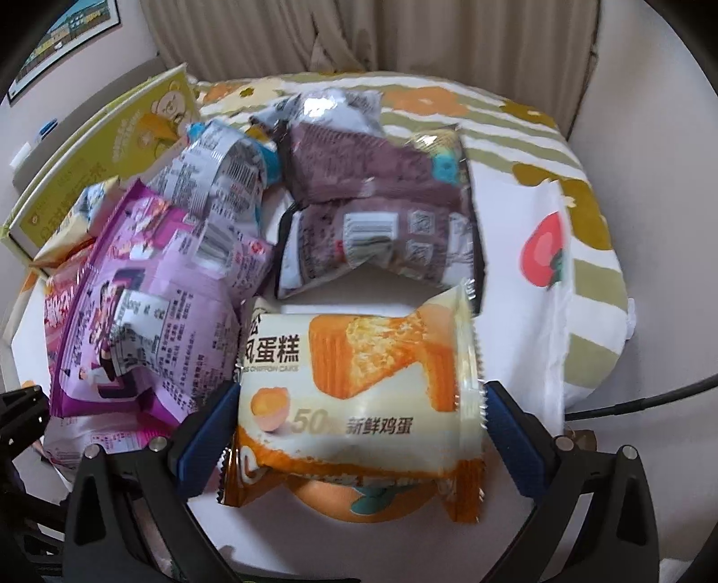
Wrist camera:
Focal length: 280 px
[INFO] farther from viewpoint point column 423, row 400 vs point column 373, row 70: Point column 373, row 70
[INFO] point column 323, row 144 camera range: 0.12 m
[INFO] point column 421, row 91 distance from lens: 0.70 m
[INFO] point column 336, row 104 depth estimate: 0.15 m
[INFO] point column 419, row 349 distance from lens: 0.09 m
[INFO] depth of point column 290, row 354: 0.09 m
